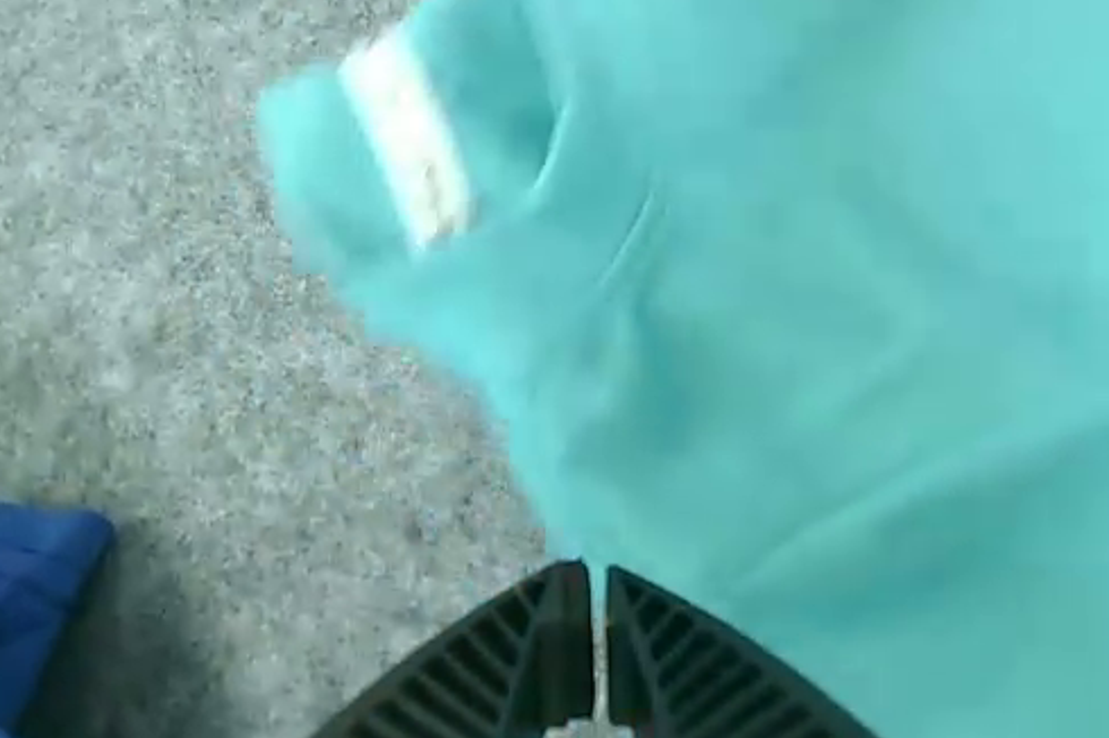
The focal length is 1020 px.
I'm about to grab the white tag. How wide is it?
0.6 in

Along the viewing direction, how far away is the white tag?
7.2 in from the camera.

